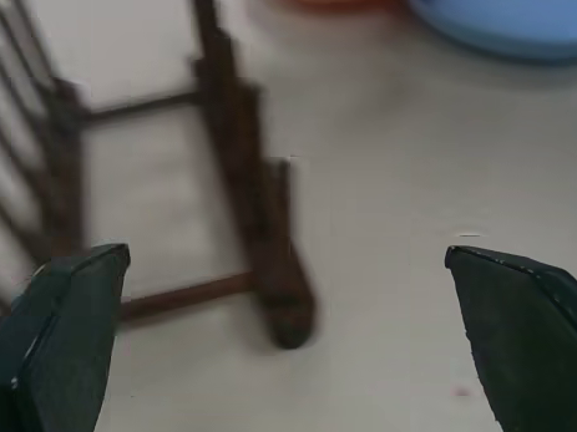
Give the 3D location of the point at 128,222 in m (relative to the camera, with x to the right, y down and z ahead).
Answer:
(-0.083, 0.003, 0.252)

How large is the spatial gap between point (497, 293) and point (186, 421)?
5.31 inches

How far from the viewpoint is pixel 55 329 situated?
66 millimetres

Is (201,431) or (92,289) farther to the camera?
(201,431)

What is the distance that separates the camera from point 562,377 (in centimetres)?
7.1

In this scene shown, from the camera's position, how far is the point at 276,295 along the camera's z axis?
208 mm

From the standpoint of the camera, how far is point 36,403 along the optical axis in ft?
0.194

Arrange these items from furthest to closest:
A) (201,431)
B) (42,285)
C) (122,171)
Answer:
(122,171) > (201,431) > (42,285)

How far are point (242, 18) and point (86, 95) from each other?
0.132 meters

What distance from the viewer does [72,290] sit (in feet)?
0.238

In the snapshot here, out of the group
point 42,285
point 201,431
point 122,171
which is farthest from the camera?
point 122,171

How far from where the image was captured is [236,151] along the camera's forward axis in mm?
262

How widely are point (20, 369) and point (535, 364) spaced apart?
7.3cm

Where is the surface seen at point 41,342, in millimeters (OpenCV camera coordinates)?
(-32, 17, 62)

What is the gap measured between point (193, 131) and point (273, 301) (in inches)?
5.28

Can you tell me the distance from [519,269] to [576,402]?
0.022 meters

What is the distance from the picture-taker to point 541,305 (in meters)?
0.076

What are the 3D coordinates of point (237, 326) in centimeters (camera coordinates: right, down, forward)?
(-2.2, 4.7, 20.8)

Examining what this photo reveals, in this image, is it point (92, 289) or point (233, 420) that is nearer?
point (92, 289)

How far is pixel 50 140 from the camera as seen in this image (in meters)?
0.264

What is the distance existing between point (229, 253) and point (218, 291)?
23mm

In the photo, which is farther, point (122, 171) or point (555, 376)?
point (122, 171)

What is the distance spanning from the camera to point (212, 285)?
218 mm
